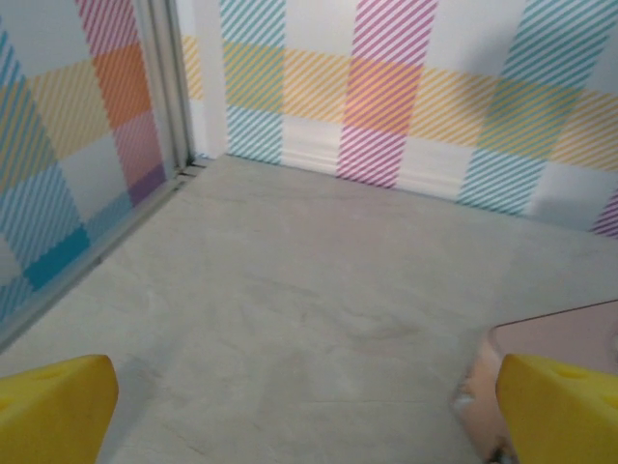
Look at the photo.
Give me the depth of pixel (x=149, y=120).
54.7 centimetres
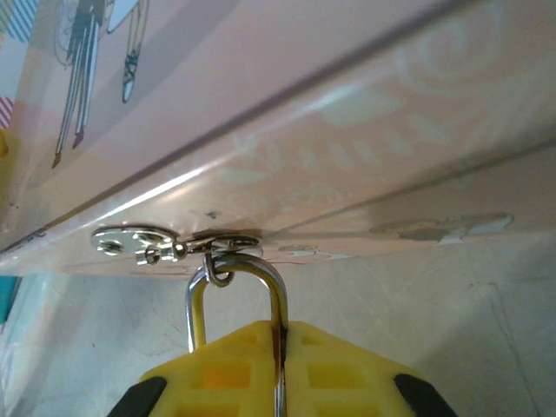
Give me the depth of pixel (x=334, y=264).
12.1 centimetres
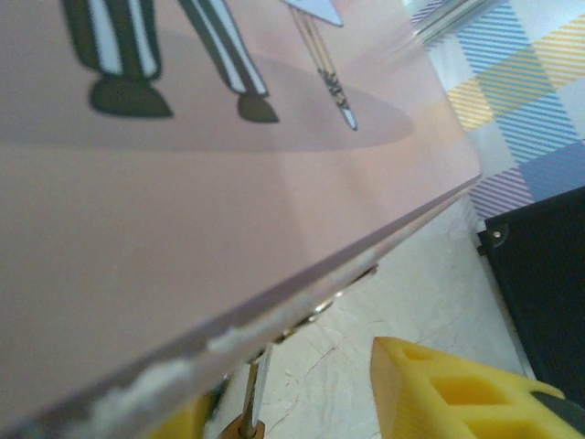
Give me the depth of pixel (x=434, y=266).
32.2 centimetres
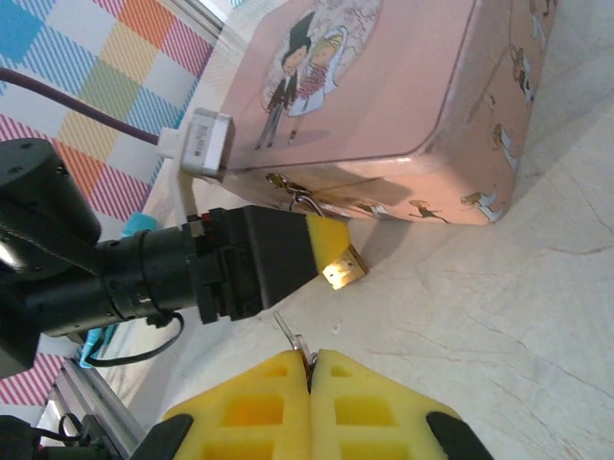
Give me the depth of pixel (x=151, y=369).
43.7 centimetres
